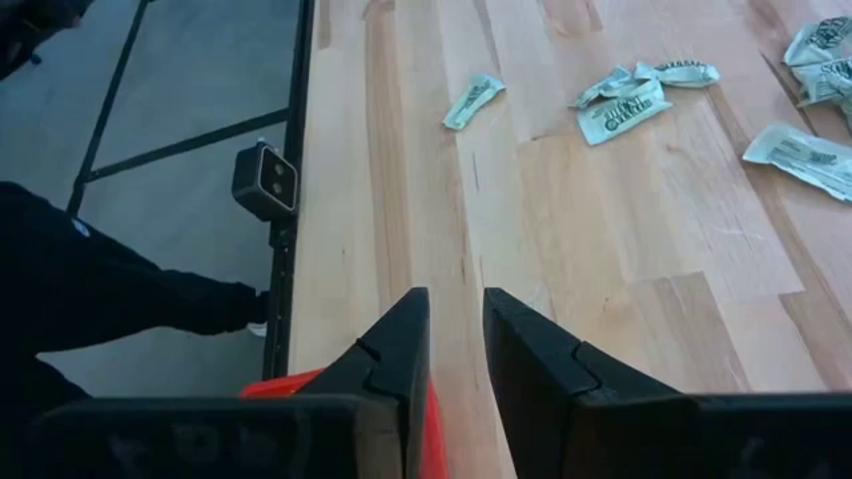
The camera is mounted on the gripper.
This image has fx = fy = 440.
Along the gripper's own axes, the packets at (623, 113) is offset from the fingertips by 0.131 m to the right, 0.030 m up and 0.221 m forward.
